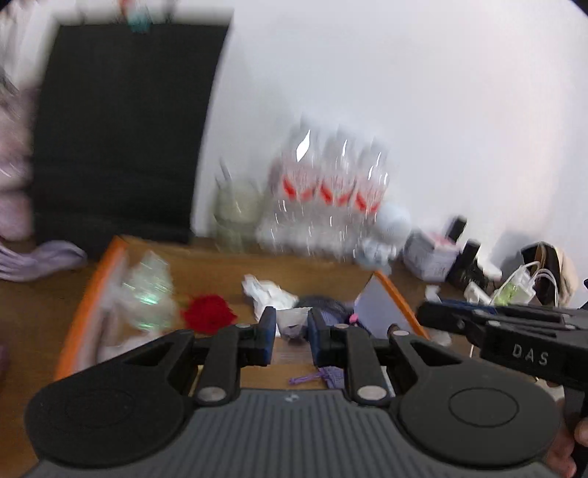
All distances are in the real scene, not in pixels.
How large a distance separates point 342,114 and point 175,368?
429 millimetres

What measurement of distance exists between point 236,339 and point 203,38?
295 mm

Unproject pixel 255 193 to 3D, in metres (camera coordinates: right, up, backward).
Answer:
(-0.059, 0.084, -0.424)

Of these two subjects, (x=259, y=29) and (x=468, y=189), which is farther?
(x=468, y=189)

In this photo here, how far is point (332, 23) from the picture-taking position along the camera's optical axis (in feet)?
1.03

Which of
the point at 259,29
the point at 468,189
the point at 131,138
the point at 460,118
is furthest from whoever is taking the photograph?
the point at 468,189

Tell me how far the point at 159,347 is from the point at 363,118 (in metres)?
0.44

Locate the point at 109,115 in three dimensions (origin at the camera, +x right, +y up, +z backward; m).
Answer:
(-0.207, 0.148, -0.234)

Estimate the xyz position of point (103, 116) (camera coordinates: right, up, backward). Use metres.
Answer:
(-0.216, 0.148, -0.231)

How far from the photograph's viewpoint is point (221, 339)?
0.284ft

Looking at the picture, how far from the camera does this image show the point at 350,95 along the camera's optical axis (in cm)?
38.5

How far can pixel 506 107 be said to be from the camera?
43.5 centimetres

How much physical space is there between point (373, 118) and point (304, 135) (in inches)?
5.34

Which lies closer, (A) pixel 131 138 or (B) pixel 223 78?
(A) pixel 131 138

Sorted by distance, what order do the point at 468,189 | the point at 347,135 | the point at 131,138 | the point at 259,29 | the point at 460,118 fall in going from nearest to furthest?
the point at 131,138 → the point at 259,29 → the point at 347,135 → the point at 460,118 → the point at 468,189

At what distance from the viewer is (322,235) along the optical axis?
46.5 centimetres

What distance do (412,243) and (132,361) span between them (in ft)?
1.92

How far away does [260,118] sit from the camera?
380 millimetres

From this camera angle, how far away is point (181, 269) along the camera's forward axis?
287 millimetres

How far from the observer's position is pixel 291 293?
1.140 ft

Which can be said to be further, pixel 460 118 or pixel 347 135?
pixel 460 118

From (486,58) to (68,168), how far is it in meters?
0.76

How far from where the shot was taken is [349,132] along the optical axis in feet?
1.30
